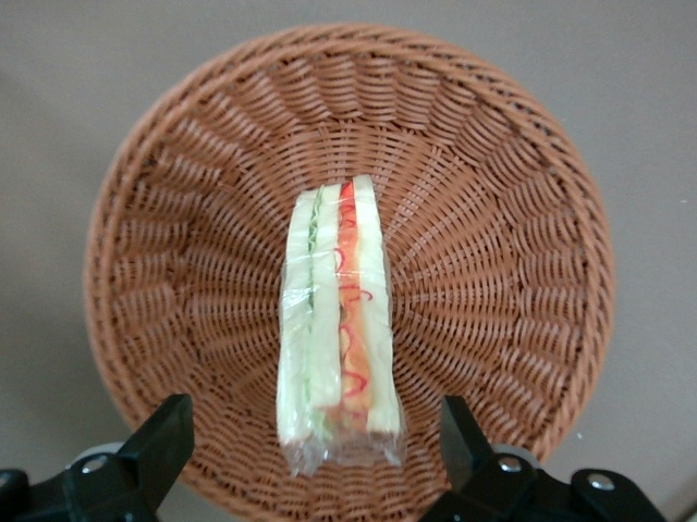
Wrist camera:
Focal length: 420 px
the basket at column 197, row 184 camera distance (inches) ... 10
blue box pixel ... No blue box in view.
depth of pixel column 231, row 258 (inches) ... 11
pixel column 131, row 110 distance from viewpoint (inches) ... 11
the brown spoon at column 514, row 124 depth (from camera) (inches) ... Not in the image.
